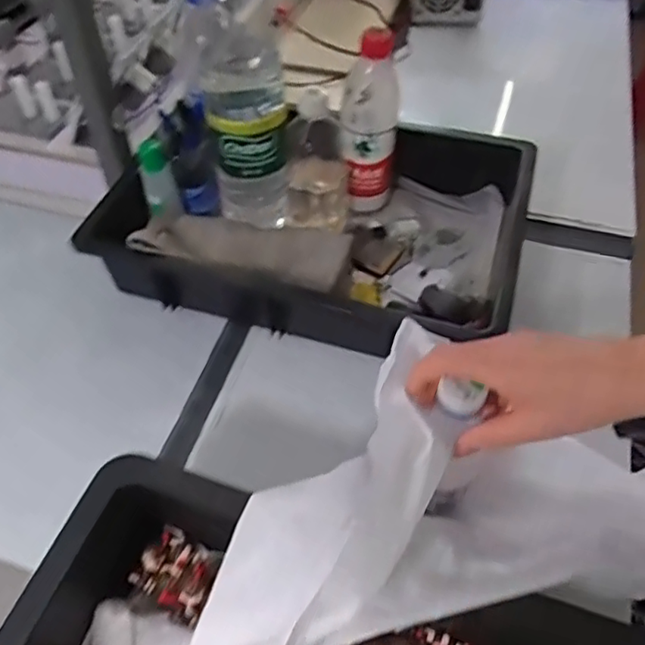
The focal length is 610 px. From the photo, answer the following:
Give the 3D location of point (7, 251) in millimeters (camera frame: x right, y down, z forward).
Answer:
(-398, -89, 766)

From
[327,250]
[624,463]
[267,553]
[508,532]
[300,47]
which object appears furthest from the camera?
[300,47]

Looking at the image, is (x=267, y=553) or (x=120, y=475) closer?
(x=267, y=553)

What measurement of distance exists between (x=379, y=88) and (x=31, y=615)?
572mm

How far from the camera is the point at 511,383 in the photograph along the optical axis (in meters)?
0.38

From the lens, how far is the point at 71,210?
777mm

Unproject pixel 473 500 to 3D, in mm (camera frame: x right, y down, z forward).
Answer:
(125, 147, 500)

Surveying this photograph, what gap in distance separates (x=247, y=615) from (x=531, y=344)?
0.24 m

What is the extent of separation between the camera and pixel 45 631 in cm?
42.5

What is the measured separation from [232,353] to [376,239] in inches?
8.81

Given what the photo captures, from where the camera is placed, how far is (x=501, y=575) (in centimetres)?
36.7

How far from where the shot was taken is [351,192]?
0.76 meters

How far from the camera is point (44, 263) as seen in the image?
0.75m

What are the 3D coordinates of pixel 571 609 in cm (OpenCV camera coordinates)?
(15.5, 17.9, 37.7)

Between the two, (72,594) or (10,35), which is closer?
(72,594)

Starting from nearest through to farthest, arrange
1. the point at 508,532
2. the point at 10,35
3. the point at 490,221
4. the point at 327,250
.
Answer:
the point at 508,532 → the point at 327,250 → the point at 490,221 → the point at 10,35

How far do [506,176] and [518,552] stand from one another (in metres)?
0.48

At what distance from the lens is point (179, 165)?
0.71 m

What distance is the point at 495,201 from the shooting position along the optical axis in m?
0.75

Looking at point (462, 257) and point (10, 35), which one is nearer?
point (462, 257)

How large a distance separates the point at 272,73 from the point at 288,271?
22.0 cm

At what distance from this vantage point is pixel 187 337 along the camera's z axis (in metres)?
0.68

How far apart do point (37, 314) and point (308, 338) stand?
13.27 inches
